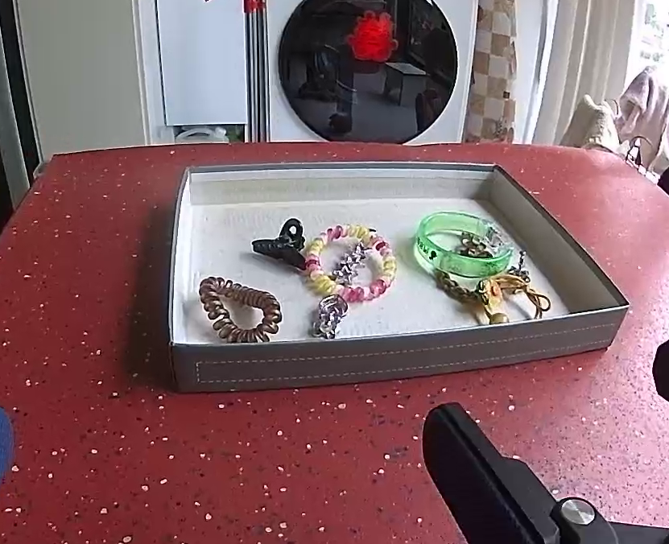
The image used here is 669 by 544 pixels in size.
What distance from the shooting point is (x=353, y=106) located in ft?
4.291

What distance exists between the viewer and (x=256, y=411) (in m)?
0.248

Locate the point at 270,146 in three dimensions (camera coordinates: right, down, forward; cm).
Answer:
(-6.8, -13.8, 53.3)

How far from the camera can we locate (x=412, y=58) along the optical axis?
49.29 inches

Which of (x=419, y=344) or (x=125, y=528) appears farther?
(x=419, y=344)

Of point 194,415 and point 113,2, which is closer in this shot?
point 194,415

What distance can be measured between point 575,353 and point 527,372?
0.145 feet

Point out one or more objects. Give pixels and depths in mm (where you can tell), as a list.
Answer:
- brown spiral hair tie (240, 310)
- grey tray (388, 360): 261 mm
- green bangle (462, 242)

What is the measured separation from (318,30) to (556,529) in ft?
4.197

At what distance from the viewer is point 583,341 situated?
295 millimetres

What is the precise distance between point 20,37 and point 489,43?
123.9 cm

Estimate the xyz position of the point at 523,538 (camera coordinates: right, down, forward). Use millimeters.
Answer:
(34, 44, 71)

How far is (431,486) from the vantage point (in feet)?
0.727

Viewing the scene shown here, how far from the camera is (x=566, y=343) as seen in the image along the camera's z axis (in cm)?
29.1

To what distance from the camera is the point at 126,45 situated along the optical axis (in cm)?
85.5

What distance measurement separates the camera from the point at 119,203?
411mm

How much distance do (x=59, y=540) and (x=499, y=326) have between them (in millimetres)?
244

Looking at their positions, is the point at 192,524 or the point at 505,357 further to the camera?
the point at 505,357
